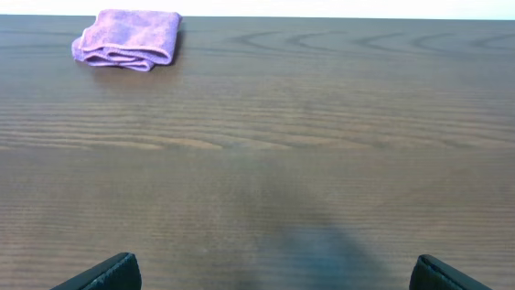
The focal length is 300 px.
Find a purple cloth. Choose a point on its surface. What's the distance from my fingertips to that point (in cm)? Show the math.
Where the fingertips would meet: pixel (270, 270), depth ≈ 9.5 cm
Purple cloth: pixel (127, 40), depth ≈ 40.2 cm
Forward = object depth - fingertip depth = 40.2 - 9.5 = 30.7 cm
Right of the fingertips ≈ -19.8 cm
Down from the fingertips ≈ -20.4 cm
Distance = sqrt(forward^2 + right^2 + down^2) = sqrt(30.7^2 + (-19.8)^2 + (-20.4)^2) = 41.8 cm
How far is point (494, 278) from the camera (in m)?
0.223
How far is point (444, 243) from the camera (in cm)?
24.2
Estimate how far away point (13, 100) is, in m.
0.362
